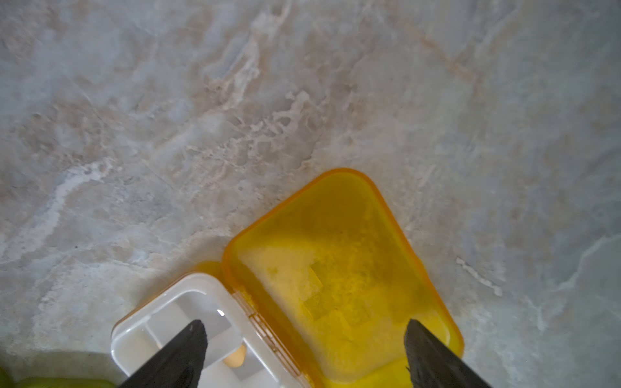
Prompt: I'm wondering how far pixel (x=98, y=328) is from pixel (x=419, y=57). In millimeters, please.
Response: 198 mm

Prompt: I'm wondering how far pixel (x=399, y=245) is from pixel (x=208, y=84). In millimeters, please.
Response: 105 mm

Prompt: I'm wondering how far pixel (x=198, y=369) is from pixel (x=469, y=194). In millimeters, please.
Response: 130 mm

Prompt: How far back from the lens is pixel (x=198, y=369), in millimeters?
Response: 86 mm

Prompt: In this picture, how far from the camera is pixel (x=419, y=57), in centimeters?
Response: 8.4 cm

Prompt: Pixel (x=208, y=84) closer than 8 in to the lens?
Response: yep

